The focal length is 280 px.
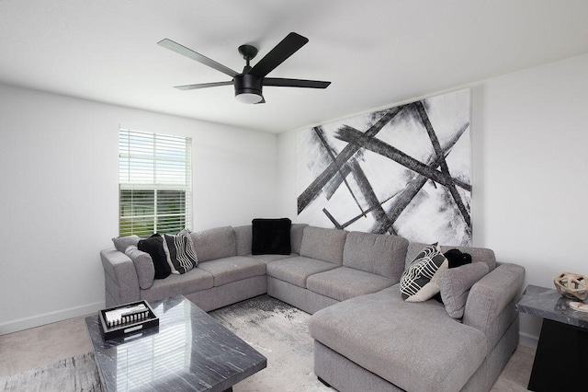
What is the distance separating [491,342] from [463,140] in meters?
1.87

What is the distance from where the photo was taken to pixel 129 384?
1.41 meters

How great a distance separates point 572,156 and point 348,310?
2216 mm

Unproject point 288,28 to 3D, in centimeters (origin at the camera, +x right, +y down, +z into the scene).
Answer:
(-3, -111, 190)

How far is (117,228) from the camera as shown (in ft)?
11.5

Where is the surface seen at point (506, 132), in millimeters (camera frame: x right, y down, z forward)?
(1980, -594, 2650)

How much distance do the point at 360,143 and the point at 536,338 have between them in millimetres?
2649

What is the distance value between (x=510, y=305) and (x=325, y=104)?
269cm

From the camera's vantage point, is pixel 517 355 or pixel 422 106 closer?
pixel 517 355

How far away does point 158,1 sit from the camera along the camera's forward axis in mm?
1621

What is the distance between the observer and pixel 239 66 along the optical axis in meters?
2.52

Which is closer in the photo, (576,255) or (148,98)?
(576,255)

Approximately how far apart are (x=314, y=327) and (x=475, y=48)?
2.42 meters

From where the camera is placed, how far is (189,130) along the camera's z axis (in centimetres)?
413

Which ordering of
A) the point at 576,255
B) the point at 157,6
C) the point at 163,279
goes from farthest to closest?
the point at 163,279 > the point at 576,255 > the point at 157,6

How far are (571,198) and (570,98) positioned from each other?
820 millimetres

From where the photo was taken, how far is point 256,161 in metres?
4.94

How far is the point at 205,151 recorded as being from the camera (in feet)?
14.1

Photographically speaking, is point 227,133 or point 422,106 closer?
point 422,106

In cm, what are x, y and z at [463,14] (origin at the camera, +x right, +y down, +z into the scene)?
(104, -112, 175)

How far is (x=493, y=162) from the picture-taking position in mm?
2742

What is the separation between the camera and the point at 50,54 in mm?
2227

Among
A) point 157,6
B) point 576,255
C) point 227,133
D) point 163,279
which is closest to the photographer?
point 157,6
